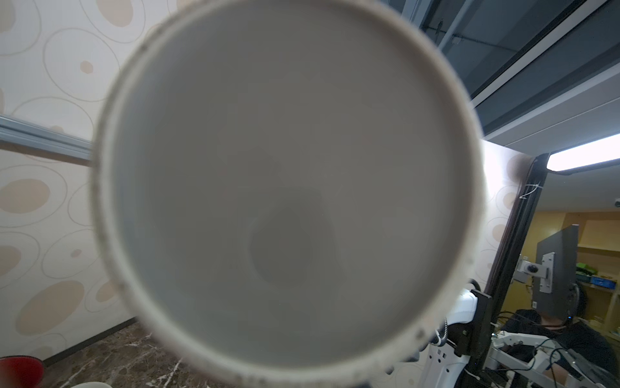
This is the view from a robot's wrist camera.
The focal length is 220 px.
depth at the spot at pixel (x=114, y=352) = 518 mm
est. distance the spot at pixel (x=521, y=206) to the spot at pixel (x=114, y=352) = 1240 mm
distance from camera to the spot at pixel (x=537, y=25) = 2154 mm
the spot at pixel (x=552, y=96) depth from viewpoint = 2082 mm
